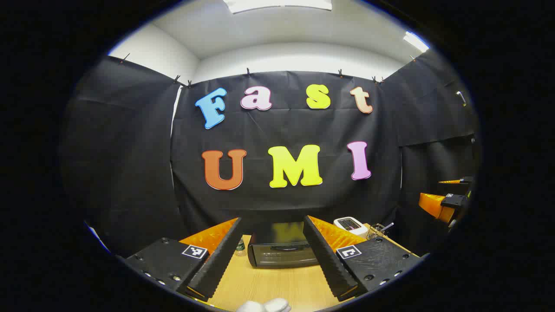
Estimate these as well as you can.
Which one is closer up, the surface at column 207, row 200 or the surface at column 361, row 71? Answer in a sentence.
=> The surface at column 207, row 200 is closest.
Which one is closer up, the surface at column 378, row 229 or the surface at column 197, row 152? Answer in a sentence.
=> The surface at column 378, row 229 is closest.
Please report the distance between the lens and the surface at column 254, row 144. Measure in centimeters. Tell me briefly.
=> Close to 85cm.
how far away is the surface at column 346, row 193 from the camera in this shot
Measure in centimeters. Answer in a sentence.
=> It's 79cm away.
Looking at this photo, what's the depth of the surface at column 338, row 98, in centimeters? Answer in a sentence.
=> It's about 88cm away.
